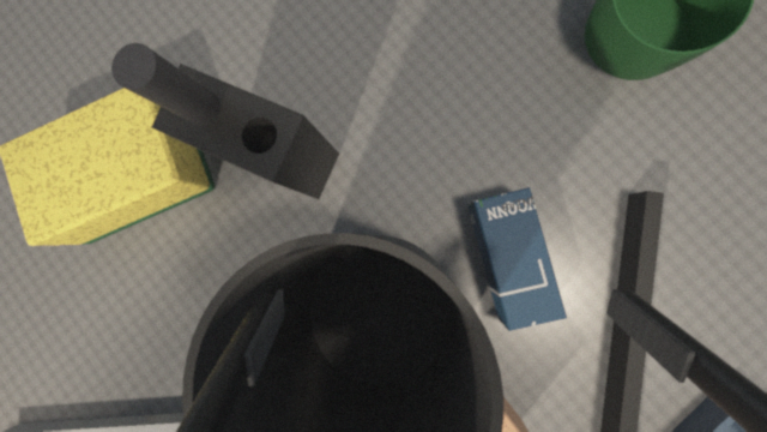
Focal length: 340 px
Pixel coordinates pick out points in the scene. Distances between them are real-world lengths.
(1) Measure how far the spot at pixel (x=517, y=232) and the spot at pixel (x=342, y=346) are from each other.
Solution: Approximately 0.12 metres
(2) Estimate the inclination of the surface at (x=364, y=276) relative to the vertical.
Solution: Approximately 90 degrees
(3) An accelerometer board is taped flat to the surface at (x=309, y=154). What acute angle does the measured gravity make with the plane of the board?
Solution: Approximately 0 degrees
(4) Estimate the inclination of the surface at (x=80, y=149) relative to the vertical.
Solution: Approximately 90 degrees
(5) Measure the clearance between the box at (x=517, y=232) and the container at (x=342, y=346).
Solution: Approximately 0.02 metres
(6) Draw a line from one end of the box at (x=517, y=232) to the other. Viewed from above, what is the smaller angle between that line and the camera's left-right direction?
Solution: Approximately 76 degrees
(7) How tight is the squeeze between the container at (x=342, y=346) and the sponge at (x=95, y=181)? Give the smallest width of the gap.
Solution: Approximately 0.09 metres
